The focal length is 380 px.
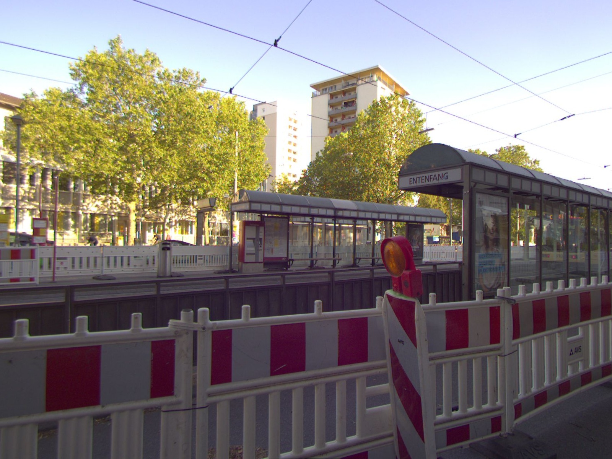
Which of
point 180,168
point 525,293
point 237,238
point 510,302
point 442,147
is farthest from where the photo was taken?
point 180,168

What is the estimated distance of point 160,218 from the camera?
42.1 metres

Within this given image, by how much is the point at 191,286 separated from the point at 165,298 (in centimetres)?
209

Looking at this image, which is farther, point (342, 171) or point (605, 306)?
point (342, 171)

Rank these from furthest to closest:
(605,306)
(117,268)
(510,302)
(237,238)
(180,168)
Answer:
1. (180,168)
2. (237,238)
3. (117,268)
4. (510,302)
5. (605,306)

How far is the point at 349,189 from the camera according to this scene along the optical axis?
52.0 meters

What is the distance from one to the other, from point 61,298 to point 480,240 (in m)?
9.19

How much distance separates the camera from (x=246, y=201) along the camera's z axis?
533 inches

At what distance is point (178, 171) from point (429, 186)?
29.9 metres

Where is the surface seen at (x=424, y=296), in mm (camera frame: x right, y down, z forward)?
(1856, 1008, 5858)

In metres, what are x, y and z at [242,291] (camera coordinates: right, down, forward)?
(-1.71, 1.61, 10.27)

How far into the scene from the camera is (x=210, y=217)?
176 ft

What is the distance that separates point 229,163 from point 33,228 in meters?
18.4

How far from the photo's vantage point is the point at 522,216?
300 inches

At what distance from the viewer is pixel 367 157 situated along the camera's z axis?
42256 millimetres

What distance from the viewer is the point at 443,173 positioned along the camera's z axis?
22.4ft

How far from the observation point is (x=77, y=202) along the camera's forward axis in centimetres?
3777

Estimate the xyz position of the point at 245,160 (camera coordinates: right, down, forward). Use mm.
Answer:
(-6142, -6764, 38739)

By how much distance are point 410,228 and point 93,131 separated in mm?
22832

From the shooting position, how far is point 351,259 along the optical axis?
18627mm

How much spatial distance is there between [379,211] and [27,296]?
43.5 feet

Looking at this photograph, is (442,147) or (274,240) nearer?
(442,147)

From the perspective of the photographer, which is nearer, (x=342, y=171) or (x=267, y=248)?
(x=267, y=248)
